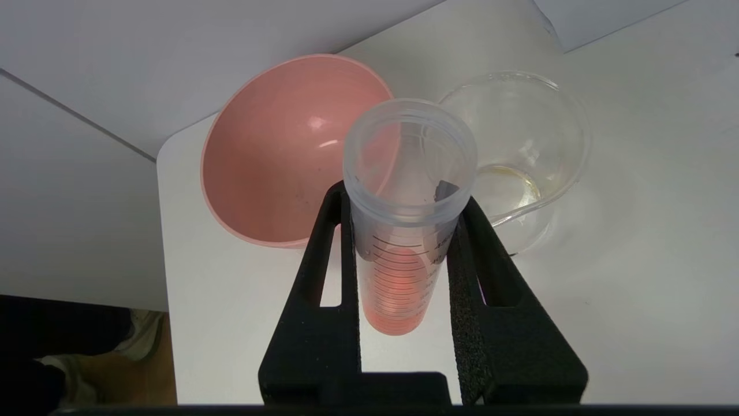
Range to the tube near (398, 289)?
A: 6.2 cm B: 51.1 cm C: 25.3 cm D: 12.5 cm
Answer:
D: 12.5 cm
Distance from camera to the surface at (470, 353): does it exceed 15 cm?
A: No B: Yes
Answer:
A: No
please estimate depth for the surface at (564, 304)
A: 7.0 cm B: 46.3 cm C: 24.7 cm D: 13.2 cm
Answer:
C: 24.7 cm
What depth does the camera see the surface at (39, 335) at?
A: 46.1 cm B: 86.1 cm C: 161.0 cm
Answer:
B: 86.1 cm
